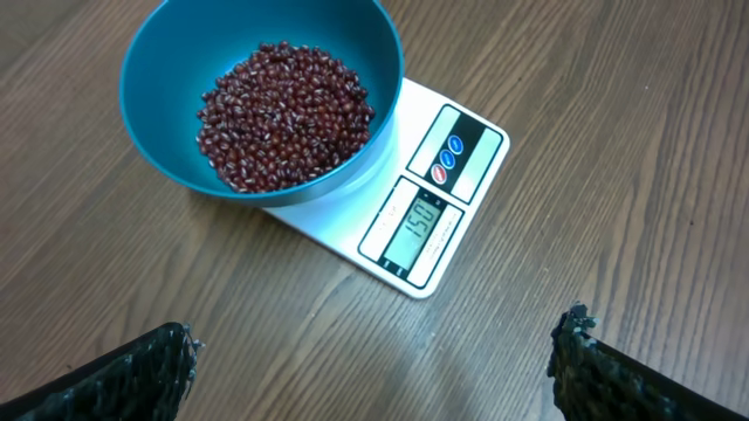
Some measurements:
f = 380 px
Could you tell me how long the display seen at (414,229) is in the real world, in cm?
Looks like 5.0 centimeters.
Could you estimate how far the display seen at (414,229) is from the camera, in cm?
Approximately 27.7 centimeters.
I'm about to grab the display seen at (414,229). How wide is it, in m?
About 0.020 meters.
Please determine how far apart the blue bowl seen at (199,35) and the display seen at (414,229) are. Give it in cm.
Roughly 20.4 centimeters in a straight line.
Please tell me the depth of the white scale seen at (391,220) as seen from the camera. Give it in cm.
Close to 27.7 centimeters.
